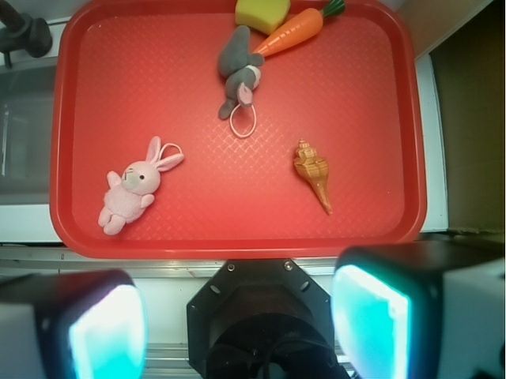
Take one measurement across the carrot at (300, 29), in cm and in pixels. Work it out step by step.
Physical size: about 2.7 cm
Endpoints: (293, 17), (307, 39)
Size in pixels = sqrt((307 - 293)^2 + (39 - 17)^2) = 26 px
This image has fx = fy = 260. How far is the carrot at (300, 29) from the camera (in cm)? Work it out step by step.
Depth = focal length * physical size / size in pixels = 260 * 2.7 / 26 = 27.0 cm
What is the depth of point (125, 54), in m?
0.284
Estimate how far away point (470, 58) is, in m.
0.240
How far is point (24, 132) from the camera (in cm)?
28.9
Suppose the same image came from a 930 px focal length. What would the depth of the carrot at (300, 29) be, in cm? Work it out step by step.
Depth = focal length * physical size / size in pixels = 930 * 2.7 / 26 = 96.6 cm
